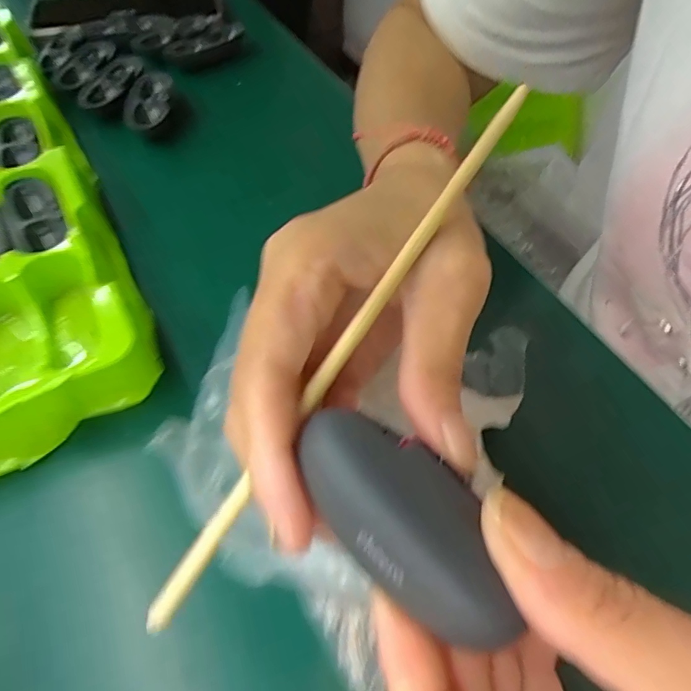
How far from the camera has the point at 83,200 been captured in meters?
0.245

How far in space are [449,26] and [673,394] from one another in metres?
0.237

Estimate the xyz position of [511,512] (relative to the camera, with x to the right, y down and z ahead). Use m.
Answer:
(0.037, 0.037, 0.108)

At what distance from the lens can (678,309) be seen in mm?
218

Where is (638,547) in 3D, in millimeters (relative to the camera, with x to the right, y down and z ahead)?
(150, 103, 246)

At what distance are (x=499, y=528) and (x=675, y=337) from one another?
180mm

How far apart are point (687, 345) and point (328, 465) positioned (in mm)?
200

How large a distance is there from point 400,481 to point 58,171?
25.6 centimetres

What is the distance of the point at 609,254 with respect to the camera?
249 millimetres

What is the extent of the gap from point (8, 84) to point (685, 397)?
45.9 centimetres

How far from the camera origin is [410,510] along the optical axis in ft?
0.357

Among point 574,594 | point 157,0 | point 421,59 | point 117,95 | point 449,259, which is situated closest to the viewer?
point 574,594

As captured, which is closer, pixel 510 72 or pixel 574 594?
pixel 574 594

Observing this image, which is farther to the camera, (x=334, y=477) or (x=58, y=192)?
(x=58, y=192)

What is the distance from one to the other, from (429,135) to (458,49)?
125mm

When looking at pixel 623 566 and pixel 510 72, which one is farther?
pixel 510 72

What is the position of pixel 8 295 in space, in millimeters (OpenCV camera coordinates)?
(-152, -23, 217)

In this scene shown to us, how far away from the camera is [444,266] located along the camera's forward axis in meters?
0.142

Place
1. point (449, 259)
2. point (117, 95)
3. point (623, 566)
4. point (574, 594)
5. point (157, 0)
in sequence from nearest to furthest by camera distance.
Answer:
point (574, 594), point (449, 259), point (623, 566), point (117, 95), point (157, 0)

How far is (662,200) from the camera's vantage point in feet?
0.669

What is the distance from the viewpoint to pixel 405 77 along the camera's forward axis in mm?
275

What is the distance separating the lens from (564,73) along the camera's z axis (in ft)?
0.932

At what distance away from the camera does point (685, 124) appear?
0.621ft
